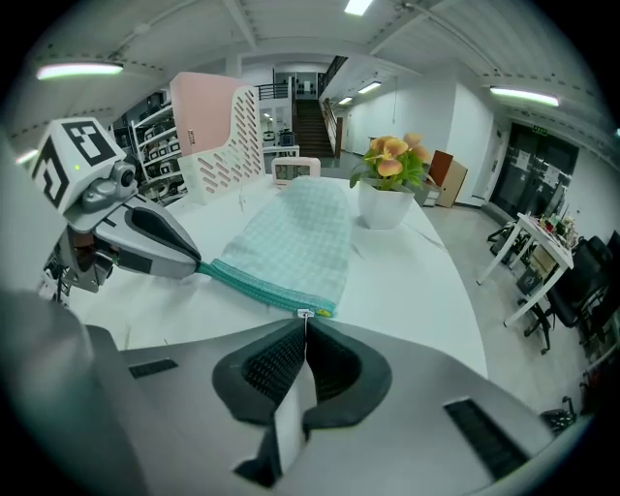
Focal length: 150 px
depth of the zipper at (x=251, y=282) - 0.13 m
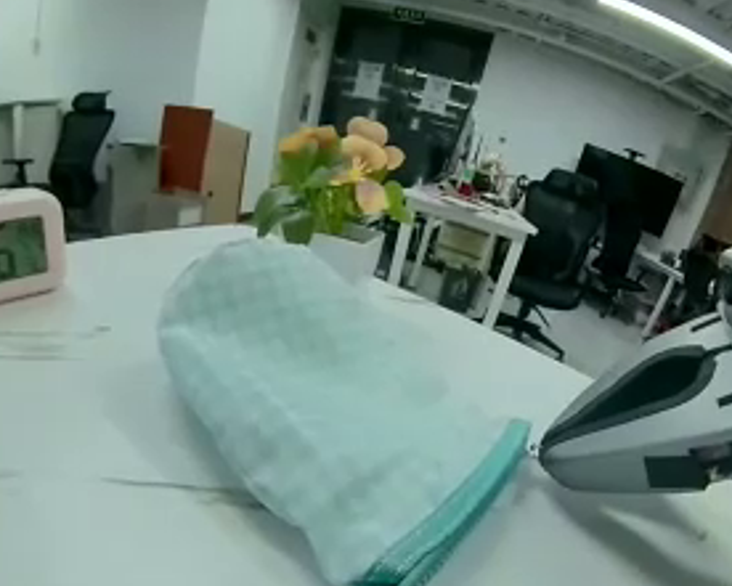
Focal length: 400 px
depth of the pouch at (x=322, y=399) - 0.16 m
